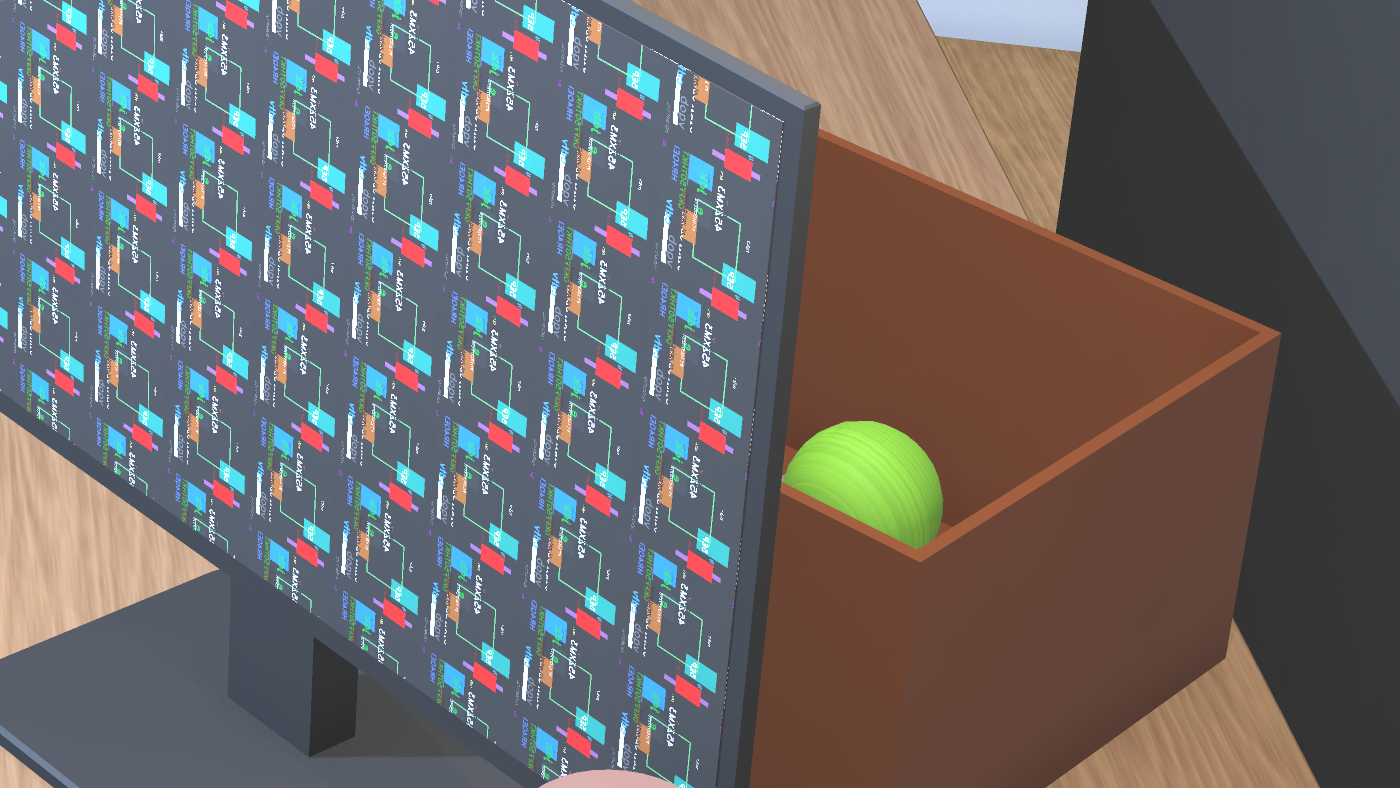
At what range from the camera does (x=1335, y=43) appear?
99.68 inches

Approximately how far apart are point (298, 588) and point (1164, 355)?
405 mm

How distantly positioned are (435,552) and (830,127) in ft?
2.422

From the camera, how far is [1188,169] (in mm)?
2810

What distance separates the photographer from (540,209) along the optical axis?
1566 mm

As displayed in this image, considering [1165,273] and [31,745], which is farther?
[1165,273]

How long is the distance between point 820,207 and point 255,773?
0.398m

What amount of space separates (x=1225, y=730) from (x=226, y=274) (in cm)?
49.5

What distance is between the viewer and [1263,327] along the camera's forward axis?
1.867 metres

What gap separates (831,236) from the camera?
6.577 feet

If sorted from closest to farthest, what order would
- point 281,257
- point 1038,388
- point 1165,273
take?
point 281,257 < point 1038,388 < point 1165,273

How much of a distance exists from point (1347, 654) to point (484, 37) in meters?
1.119

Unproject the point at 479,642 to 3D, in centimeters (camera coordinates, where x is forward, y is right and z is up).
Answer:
(167.8, -8.6, -9.6)

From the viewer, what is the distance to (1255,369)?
1857 millimetres

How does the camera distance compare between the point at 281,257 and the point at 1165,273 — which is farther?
the point at 1165,273

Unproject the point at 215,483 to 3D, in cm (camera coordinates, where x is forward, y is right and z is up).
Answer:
(178.3, -20.0, -3.7)

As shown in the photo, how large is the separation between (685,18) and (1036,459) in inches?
22.75

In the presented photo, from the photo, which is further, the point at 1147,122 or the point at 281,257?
the point at 1147,122

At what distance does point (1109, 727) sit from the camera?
6.173 feet

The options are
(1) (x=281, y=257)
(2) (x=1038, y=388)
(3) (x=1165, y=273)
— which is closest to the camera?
(1) (x=281, y=257)

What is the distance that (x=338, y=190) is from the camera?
1.655 metres

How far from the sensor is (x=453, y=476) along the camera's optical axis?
5.436 ft

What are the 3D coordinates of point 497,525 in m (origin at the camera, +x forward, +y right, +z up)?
(1.646, -0.077, -0.050)
